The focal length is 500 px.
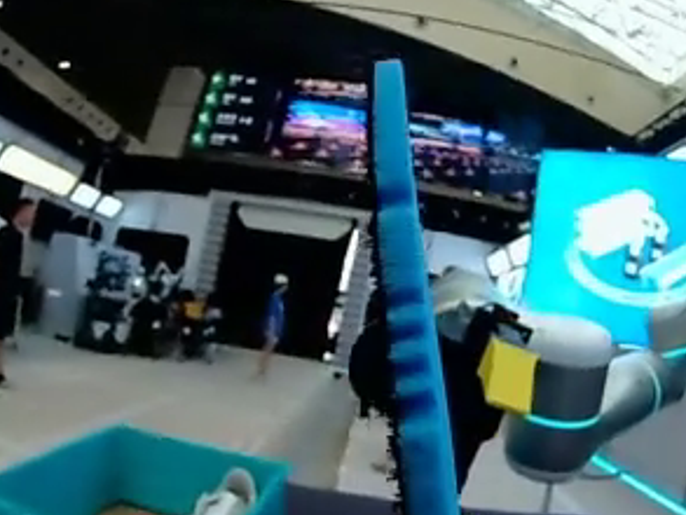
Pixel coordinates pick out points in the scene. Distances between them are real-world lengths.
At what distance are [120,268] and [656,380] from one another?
7469 mm

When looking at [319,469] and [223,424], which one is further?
[223,424]

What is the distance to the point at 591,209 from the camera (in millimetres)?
1488

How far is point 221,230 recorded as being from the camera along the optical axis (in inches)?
297.08

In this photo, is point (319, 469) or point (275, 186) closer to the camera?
point (319, 469)

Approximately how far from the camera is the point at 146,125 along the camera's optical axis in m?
7.193

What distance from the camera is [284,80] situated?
7173 millimetres

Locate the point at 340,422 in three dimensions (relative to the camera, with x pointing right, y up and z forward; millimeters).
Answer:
(-61, -1752, 5123)

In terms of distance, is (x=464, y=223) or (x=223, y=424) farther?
(x=464, y=223)

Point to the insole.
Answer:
[413,394]

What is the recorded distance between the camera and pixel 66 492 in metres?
0.556

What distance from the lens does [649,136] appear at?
559.2 centimetres

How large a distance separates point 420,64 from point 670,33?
3241 millimetres

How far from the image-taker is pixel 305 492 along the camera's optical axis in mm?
942

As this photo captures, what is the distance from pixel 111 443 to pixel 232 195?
7131 millimetres

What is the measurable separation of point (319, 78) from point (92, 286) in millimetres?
4464

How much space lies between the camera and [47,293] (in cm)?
648.2

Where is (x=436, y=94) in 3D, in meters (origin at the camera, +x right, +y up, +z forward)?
(1.253, 2.393, 6.871)
